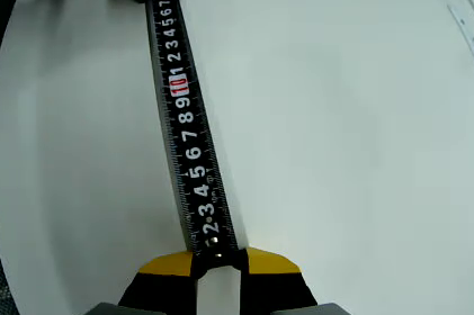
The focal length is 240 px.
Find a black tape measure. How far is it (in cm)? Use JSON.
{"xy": [207, 226], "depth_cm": 11.1}
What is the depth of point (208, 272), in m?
0.122
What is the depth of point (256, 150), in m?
0.138
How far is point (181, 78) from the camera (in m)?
0.130
